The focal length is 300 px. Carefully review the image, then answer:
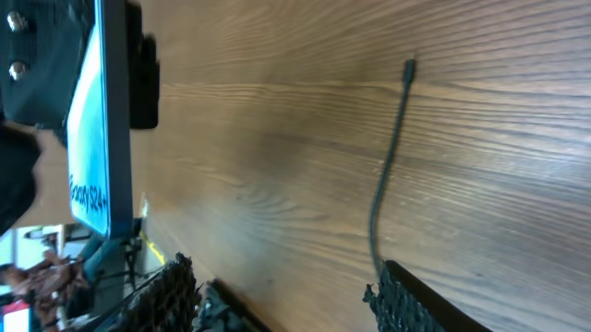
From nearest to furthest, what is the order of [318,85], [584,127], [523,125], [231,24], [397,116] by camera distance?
[584,127] → [523,125] → [397,116] → [318,85] → [231,24]

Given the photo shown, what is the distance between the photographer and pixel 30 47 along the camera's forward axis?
0.152 metres

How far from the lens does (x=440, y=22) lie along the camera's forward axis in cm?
27.6

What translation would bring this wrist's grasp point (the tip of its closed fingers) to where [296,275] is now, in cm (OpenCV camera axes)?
(0.6, 11.8, 31.5)

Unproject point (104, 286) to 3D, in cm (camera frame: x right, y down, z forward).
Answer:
(-180.4, 117.4, 284.9)

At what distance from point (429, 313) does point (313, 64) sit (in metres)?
0.364

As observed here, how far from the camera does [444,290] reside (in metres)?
0.272

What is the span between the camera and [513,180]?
23.5 cm

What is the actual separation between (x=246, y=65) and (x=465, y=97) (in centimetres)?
34.5

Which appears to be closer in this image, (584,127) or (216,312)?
(584,127)

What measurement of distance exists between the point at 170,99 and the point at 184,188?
0.226m

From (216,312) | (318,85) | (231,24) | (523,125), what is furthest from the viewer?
(231,24)

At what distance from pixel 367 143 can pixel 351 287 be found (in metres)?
0.167

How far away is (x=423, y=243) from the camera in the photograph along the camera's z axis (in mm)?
286

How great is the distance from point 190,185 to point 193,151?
74mm

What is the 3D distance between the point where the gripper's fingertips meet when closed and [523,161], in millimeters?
228

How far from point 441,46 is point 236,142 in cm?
34.4

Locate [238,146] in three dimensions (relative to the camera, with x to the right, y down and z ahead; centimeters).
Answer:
(-9.2, -3.1, 51.2)

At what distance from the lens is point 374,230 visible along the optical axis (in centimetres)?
32.4

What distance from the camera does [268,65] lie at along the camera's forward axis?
454mm

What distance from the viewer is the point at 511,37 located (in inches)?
9.34

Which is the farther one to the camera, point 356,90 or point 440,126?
point 356,90

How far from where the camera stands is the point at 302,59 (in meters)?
0.403

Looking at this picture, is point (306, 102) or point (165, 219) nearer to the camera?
point (306, 102)

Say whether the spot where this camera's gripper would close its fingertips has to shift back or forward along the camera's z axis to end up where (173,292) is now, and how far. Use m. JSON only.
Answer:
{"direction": "back", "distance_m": 0.022}

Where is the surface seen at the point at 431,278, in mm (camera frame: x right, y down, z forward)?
(131, 107, 280)

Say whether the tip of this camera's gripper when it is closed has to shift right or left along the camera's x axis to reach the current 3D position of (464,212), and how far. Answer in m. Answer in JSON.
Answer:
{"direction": "right", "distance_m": 0.151}
